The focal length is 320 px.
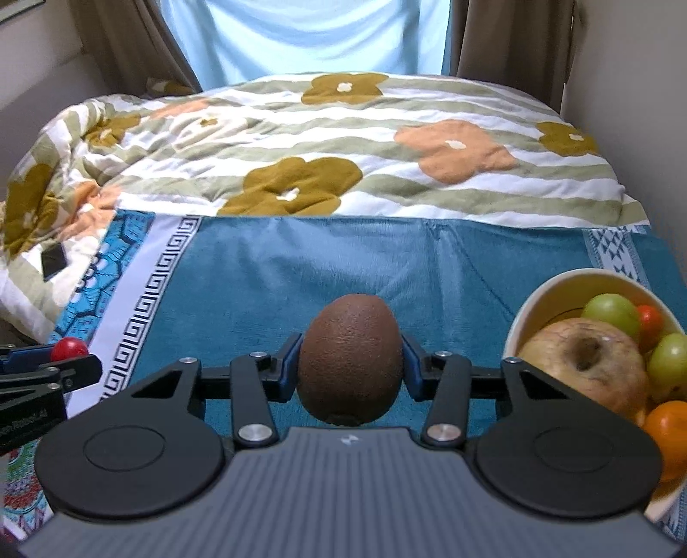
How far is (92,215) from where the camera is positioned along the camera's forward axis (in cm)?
64.0

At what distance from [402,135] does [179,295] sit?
642 millimetres

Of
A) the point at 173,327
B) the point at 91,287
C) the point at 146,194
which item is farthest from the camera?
the point at 146,194

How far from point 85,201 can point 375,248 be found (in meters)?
0.88

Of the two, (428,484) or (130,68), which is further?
(130,68)

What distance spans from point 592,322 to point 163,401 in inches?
6.74

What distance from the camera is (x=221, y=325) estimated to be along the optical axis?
22.5 cm

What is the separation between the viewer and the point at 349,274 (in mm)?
245

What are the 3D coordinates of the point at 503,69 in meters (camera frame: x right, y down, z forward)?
(0.646, -0.838, 0.967)

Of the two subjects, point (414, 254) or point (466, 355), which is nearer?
point (466, 355)

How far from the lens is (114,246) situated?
28.3 cm

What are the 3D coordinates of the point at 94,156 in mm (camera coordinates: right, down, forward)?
(-778, -367, 715)

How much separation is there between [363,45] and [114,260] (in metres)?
1.33

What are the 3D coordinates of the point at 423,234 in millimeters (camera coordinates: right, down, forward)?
(68, -37, 265)

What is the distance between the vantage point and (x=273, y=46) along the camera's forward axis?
1.12m

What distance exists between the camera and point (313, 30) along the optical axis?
105.9 centimetres

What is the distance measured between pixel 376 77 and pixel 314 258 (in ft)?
3.06

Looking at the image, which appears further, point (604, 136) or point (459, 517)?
point (604, 136)

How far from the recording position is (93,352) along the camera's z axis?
0.686ft

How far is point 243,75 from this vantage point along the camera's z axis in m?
1.23

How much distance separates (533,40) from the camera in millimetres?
831

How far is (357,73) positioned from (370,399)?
1128 millimetres

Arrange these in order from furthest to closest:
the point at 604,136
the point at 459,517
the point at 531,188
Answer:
the point at 604,136 → the point at 531,188 → the point at 459,517
